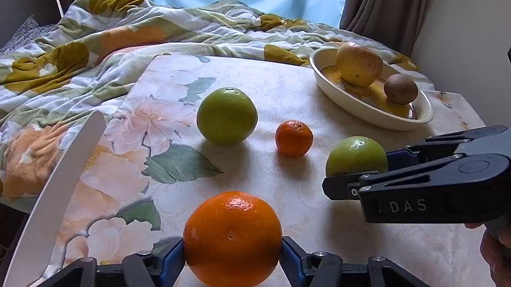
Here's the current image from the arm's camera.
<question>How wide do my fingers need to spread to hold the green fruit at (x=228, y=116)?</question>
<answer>Measured across, the green fruit at (x=228, y=116) comes to 53 millimetres.</answer>
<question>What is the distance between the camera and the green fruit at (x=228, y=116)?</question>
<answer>From where the picture was taken, the green fruit at (x=228, y=116) is about 218 millimetres away.</answer>
